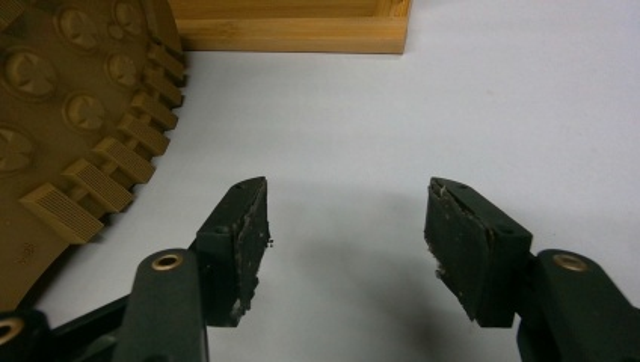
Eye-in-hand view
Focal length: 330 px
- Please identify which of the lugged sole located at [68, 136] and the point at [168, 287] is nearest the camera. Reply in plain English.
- The point at [168, 287] is closer to the camera.
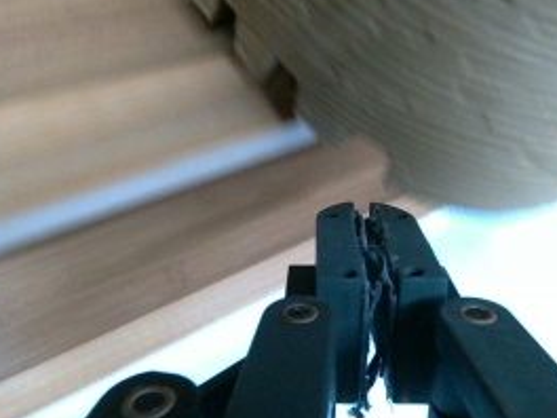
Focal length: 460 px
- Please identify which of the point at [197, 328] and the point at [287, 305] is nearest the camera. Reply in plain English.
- The point at [287, 305] is closer to the camera.
